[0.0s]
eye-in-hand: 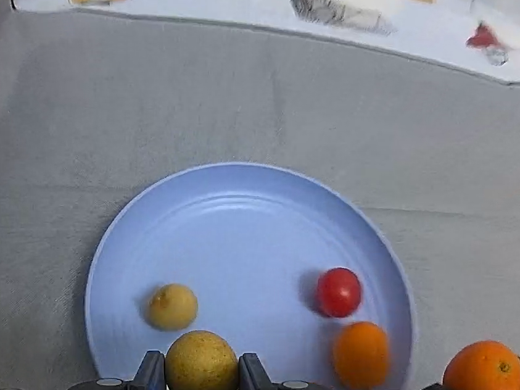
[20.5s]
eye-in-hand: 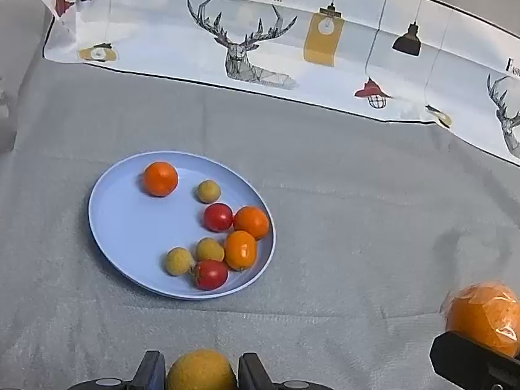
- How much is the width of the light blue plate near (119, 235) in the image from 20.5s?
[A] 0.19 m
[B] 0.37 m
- A
